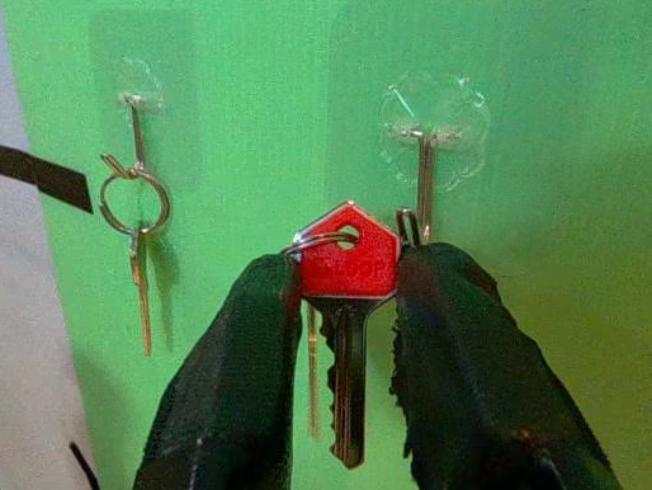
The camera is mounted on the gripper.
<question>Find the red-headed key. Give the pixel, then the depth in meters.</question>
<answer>346,267, 0.108 m</answer>
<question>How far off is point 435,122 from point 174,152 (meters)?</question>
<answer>0.085 m</answer>
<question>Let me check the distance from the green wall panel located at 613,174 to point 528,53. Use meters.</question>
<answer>0.025 m</answer>
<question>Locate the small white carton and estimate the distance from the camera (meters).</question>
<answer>No small white carton in this image</answer>
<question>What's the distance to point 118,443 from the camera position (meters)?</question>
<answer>0.253 m</answer>
